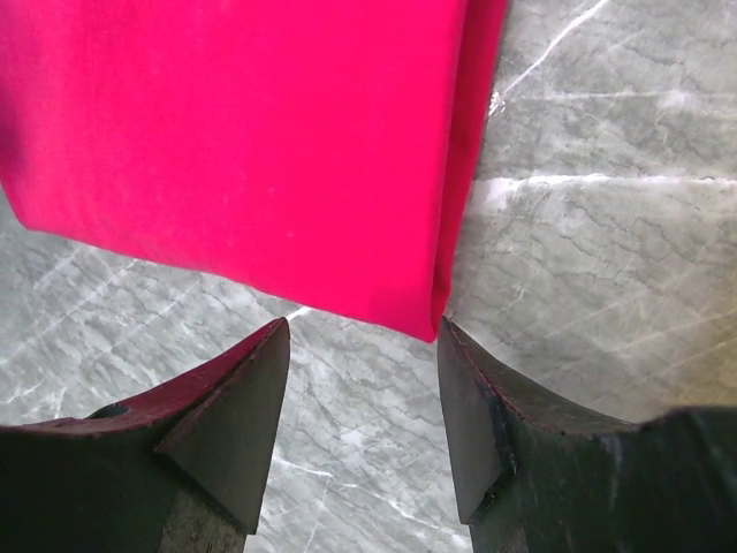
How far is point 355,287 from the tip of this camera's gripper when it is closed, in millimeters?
35

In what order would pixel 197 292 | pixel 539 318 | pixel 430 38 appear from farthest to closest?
pixel 197 292 → pixel 539 318 → pixel 430 38

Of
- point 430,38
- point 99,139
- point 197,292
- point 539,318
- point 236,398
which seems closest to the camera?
point 236,398

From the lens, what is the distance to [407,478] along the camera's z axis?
22.4cm

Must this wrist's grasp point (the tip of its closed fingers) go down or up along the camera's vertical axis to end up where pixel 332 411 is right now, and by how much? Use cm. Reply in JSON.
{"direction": "down", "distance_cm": 5.2}

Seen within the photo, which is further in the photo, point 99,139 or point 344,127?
point 99,139

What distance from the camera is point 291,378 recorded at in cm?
23.8

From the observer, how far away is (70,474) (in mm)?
49

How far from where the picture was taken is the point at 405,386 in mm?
213

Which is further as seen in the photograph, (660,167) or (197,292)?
(197,292)

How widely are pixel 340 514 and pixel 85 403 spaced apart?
0.657 ft

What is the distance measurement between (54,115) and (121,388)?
0.170 meters

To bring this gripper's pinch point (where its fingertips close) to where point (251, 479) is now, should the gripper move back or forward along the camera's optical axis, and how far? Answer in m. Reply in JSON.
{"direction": "back", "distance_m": 0.043}

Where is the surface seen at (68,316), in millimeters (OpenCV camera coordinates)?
(-207, 28, 301)

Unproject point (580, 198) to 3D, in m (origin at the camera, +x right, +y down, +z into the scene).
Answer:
(0.076, -0.028, 0.169)

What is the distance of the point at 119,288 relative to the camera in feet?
0.905

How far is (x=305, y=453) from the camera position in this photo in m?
0.245

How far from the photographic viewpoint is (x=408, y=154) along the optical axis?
6.37 inches

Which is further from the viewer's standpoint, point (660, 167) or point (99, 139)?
point (99, 139)

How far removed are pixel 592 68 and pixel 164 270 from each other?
0.765 feet

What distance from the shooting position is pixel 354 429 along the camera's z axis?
0.230 m

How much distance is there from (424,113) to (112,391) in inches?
10.81

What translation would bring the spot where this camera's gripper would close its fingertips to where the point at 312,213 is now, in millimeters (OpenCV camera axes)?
(-20, -42, 31)

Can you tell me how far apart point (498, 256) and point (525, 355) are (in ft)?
0.142

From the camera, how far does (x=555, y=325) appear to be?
0.596 ft

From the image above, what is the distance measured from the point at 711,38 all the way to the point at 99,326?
1.118 feet

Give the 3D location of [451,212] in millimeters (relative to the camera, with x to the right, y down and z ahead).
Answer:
(28, -23, 173)
